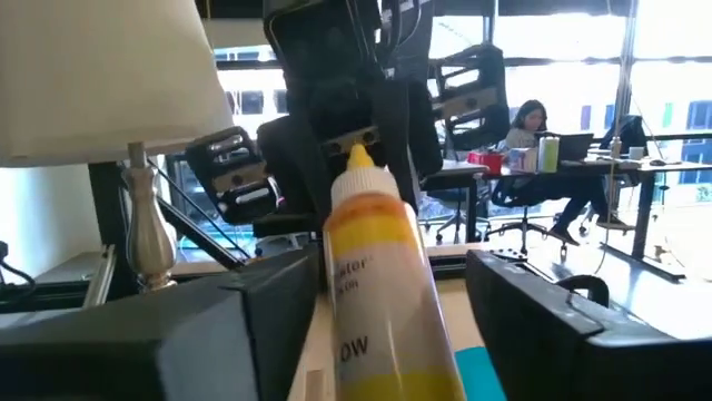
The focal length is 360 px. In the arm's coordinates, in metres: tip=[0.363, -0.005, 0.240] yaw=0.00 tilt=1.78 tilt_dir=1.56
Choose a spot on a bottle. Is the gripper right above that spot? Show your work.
Bottle: at (373, 279)
Going straight down, the gripper lands at: (397, 261)
Offset right in the image ~ -0.008 m
Offset up in the image ~ -0.004 m
Image right, in the arm's axes = (cos(yaw), sin(yaw)) = (cos(0.00), sin(0.00)) = (1.000, 0.000)
Image up, in the arm's axes = (-sin(yaw), cos(yaw)) = (0.000, 1.000)
Move = offset right * image right + offset up * image up = -0.008 * (1.000, 0.000) + (-0.004) * (0.000, 1.000) = (-0.008, -0.004) m
Goal = tip + move = (0.363, -0.005) + (-0.008, -0.004) = (0.355, -0.009) m
Length of the move = sqrt((-0.008)**2 + (-0.004)**2) = 0.009 m
Lined up (within 0.02 m)? 0.009 < 0.02, so yes
